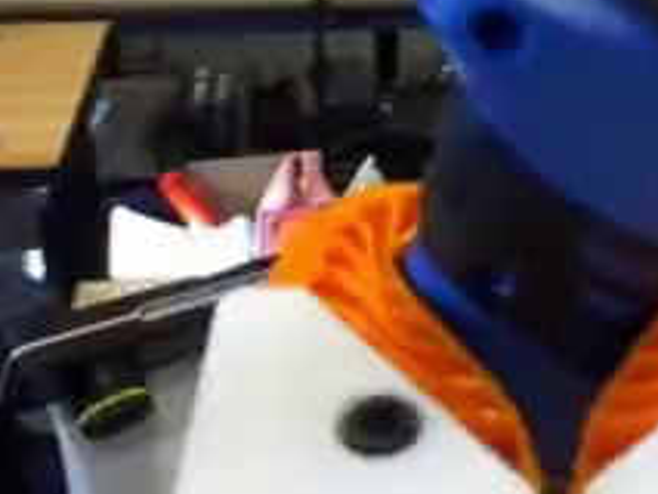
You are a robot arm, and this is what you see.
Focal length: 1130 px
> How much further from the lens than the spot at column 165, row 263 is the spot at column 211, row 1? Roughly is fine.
about 4 feet
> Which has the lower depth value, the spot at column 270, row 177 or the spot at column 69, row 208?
the spot at column 270, row 177
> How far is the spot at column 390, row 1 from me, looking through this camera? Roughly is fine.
about 8 feet
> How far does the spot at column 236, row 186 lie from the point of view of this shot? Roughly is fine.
about 4 feet
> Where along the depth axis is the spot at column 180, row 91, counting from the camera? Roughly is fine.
about 10 feet
